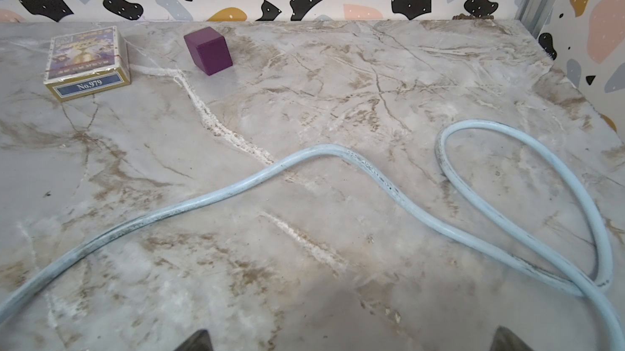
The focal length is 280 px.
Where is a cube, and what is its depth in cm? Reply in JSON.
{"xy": [208, 51], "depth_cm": 27.6}
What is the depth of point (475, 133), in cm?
24.3
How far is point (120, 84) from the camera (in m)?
0.274
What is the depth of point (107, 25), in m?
0.359
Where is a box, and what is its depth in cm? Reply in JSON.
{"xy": [86, 63], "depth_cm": 26.5}
